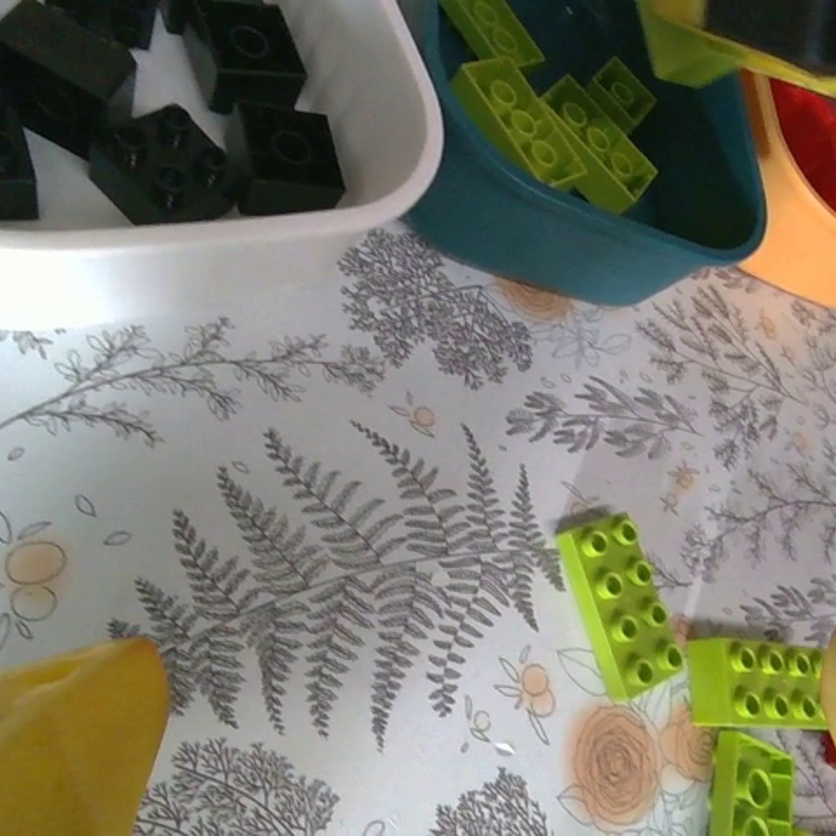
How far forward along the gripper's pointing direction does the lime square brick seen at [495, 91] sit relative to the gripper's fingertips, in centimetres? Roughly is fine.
26 cm.
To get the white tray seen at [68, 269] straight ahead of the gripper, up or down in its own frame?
Up.
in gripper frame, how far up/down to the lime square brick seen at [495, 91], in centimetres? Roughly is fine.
7 cm up.
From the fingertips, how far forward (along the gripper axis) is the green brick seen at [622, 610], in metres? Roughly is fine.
0.12 m.
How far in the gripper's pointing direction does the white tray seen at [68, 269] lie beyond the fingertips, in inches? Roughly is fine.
3 in.
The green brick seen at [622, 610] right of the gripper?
Yes.
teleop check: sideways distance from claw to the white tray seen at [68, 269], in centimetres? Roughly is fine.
9 cm left.
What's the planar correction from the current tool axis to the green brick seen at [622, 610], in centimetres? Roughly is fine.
5 cm right, 10 cm down.
